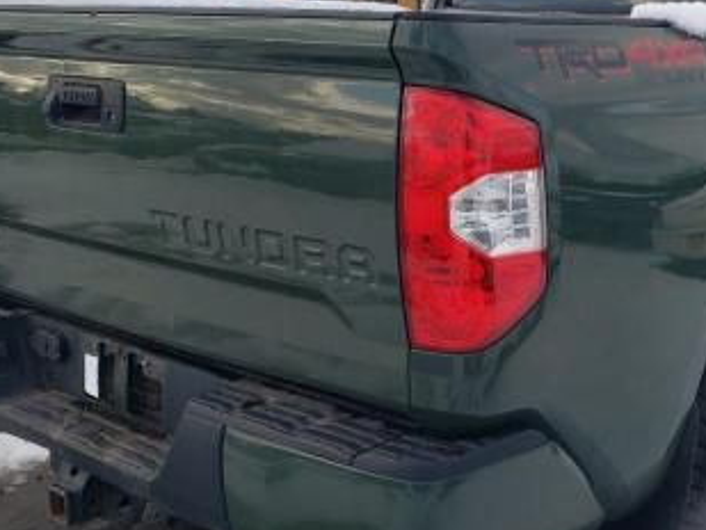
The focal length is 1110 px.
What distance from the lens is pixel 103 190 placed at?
246 cm

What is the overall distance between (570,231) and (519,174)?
0.15 meters

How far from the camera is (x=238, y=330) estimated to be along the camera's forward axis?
2241 mm

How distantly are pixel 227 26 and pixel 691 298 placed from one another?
1.04 m

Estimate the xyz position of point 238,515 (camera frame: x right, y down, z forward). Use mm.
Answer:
(-203, 454, 2085)

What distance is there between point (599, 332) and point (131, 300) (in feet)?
3.41

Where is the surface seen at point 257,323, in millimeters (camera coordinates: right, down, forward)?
(-182, 112, 2203)

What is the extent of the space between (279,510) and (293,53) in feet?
2.67

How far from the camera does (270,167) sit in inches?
81.9

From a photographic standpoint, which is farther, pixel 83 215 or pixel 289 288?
pixel 83 215

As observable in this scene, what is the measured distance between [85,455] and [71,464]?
15cm

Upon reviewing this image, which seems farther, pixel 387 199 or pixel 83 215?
pixel 83 215

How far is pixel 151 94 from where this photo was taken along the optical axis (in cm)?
229

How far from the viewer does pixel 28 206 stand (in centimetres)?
271

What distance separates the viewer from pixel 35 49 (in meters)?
2.57

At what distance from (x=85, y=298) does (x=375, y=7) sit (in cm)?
98

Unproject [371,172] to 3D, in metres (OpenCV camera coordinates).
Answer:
(0.03, -0.16, 1.92)

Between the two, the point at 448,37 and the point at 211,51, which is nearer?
the point at 448,37

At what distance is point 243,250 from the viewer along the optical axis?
2180 mm

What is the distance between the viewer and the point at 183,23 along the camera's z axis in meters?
2.20

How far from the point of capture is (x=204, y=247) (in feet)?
7.42
